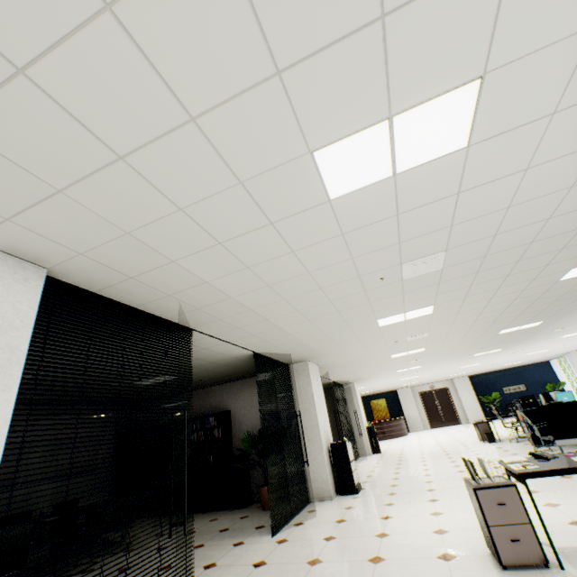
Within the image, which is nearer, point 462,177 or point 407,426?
point 462,177

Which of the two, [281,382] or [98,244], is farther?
[281,382]

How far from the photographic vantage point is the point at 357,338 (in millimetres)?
6258

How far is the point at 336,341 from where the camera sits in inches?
244

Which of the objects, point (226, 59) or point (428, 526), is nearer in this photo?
point (226, 59)

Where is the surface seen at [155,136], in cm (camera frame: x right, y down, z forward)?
(-73, -83, 158)

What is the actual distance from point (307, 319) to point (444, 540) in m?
3.21

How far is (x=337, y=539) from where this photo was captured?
13.3 ft

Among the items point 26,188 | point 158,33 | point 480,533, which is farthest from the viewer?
point 480,533

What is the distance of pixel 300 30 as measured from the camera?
1.26 meters

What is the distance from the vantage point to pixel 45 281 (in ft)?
8.48

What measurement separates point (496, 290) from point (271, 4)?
523 centimetres

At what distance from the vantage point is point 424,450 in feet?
36.2

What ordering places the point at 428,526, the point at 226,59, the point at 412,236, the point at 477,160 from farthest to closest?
the point at 428,526 > the point at 412,236 > the point at 477,160 > the point at 226,59

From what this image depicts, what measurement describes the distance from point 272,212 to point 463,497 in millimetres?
5819

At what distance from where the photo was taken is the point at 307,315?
178 inches

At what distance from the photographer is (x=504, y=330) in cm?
797

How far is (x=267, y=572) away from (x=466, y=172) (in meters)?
4.72

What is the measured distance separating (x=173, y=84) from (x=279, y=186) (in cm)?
86

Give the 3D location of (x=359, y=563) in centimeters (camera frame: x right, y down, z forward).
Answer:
(81, 313, 329)

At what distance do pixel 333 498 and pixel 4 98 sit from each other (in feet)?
25.0

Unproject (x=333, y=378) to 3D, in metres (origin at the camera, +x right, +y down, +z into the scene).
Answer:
(1.74, 3.49, 11.22)

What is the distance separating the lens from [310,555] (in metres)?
3.69
